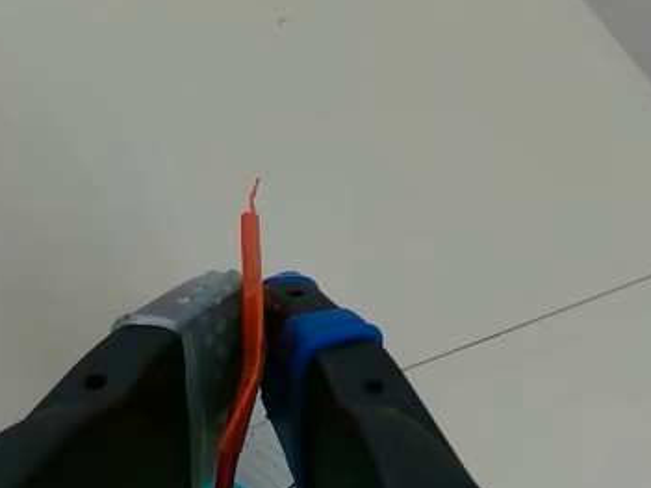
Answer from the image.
**Find which of pixel (x=49, y=192) and pixel (x=453, y=82) lies farther from the camera.**
Pixel (x=453, y=82).

**For pixel (x=373, y=62) and pixel (x=97, y=106), how much farther from the camera is the first? Roughly is fine.**
6 cm.

**I need to know which is nearer the camera, pixel (x=62, y=128) or pixel (x=249, y=303).**
Pixel (x=249, y=303).

**Find the distance between pixel (x=399, y=425) and the camera. Roughly is fine.**
8 cm.

**What's the as-the-crow-flies distance from pixel (x=373, y=62) to pixel (x=249, y=303)? Roughly is fine.**
30 cm.

**Give the 3D distance separating pixel (x=49, y=192) and pixel (x=97, y=106). Roughly is fine.**
5 cm.

